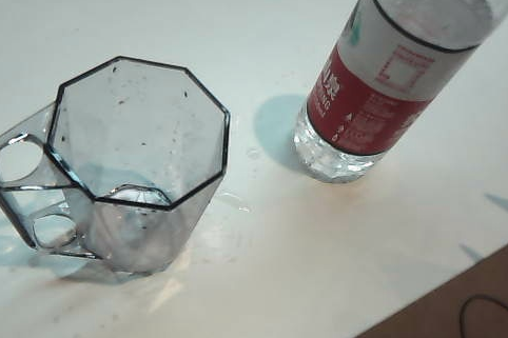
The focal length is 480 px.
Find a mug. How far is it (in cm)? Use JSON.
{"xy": [139, 162], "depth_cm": 29.8}
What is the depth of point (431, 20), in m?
0.218
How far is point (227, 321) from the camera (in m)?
0.283
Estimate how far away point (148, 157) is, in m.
0.290
